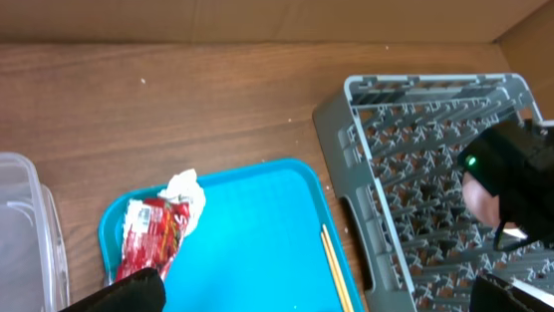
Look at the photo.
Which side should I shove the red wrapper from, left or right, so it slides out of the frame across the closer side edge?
right
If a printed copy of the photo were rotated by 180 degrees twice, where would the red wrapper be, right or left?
left
